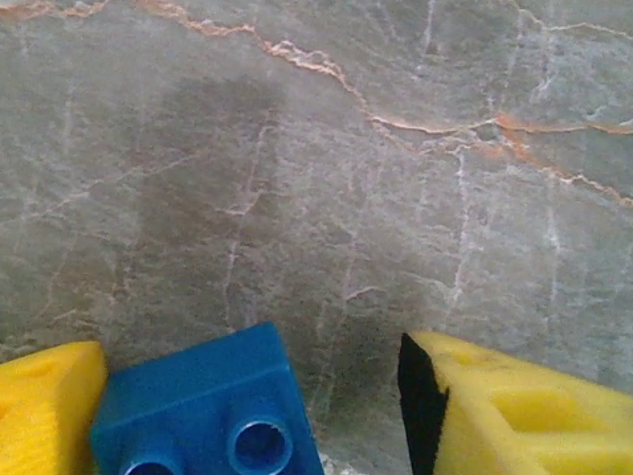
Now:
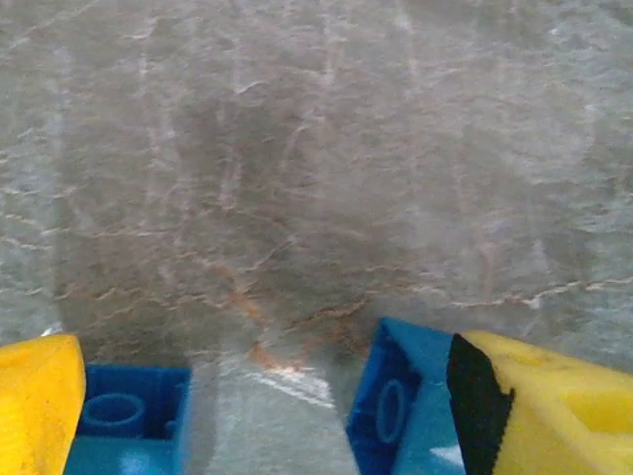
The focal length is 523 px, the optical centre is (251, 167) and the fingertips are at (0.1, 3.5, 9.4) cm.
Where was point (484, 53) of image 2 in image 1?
out of view
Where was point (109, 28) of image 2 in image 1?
[196, 195]
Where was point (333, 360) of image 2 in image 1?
out of view
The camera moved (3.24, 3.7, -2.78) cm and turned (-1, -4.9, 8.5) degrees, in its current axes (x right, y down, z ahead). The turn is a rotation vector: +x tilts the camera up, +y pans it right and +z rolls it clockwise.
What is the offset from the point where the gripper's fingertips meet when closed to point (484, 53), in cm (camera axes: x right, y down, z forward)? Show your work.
Match in image 1: out of view, so can't triangulate
Estimated depth ≈ 12.5 cm
Right of the camera = (x - centre x) * depth / focal length = (484 - 251) * 12.5 / 523 = 5.6 cm
Down from the camera = (y - centre y) * depth / focal length = (53 - 167) * 12.5 / 523 = -2.7 cm
From the fingertips = (right, down, depth) - fingertips = (5.6, -2.7, 12.5) - (0.1, 3.5, 9.4) = (5.5, -6.2, 3.1) cm
Between the fingers? no
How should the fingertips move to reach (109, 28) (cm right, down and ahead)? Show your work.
Match in image 1: (196, 195)
Lens distortion: small
Without the rotation = (196, 195) rotated by (1, 4.9, -8.5) degrees = (245, 190)
Shift in y = 190 - 28 = 162 px
Pixels from centre = 190 - 167 = 23 px
Depth = (focal length * move down - pixels from centre * move ahead) / shift = (523 * 3.7 - 23 * (-2.78)) / 162 = (1935.1 - (-63.94)) / 162 = 1999.04 / 162 = 12.3 cm
Right of the camera = (x - centre x) * depth / focal length = (109 - 251) * 12.3 / 523 = -3.3 cm
Down from the camera = (y - centre y) * depth / focal length = (28 - 167) * 12.3 / 523 = -3.3 cm
From the fingertips = (right, down, depth) - fingertips = (-3.3, -3.3, 12.3) - (0.1, 3.5, 9.4) = (-3.4, -6.8, 2.9) cm
Between the fingers? no
